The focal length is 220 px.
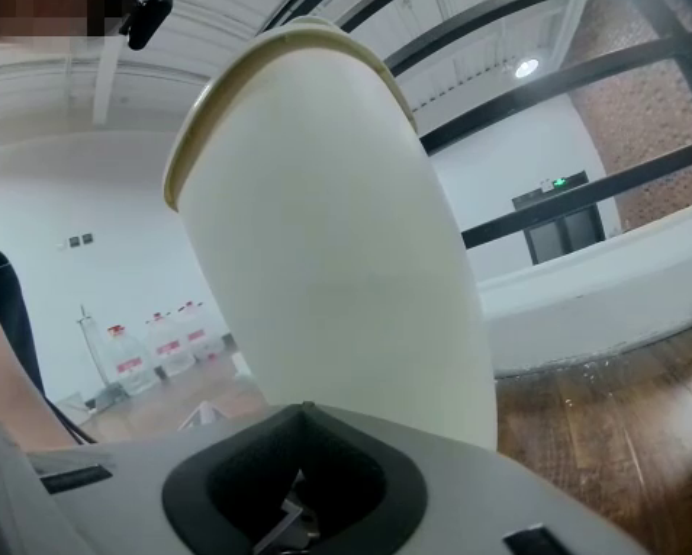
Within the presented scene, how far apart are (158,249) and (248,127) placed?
2.631 meters

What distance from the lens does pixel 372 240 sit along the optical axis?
126 mm

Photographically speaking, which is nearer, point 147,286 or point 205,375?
point 205,375

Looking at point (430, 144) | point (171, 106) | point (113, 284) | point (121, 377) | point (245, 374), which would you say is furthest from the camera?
point (171, 106)

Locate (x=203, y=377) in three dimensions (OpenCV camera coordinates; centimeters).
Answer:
(-90.1, 64.6, 114.0)

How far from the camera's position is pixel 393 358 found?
127mm

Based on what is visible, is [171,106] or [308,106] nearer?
[308,106]

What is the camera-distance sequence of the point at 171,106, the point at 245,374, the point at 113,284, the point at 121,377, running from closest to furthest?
the point at 245,374 → the point at 121,377 → the point at 113,284 → the point at 171,106

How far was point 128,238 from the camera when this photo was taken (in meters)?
1.628

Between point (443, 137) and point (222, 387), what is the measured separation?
47.21 inches

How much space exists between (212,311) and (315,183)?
2.475 meters

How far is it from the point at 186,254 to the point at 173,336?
3.149 feet

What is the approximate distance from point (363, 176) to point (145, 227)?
281.5 centimetres

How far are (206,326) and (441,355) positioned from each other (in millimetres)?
2438

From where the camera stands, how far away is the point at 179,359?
5.330ft

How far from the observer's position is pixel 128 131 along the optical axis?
5.736 feet

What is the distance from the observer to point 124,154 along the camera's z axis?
66.63 inches

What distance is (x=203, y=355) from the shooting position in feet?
5.972

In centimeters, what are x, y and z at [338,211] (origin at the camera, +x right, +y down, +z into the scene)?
(-0.4, -3.8, 12.4)

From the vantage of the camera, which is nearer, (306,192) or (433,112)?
(306,192)

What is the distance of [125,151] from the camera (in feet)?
5.598

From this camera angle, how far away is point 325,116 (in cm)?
12.1

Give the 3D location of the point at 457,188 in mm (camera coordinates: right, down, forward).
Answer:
(1818, -1423, 3338)
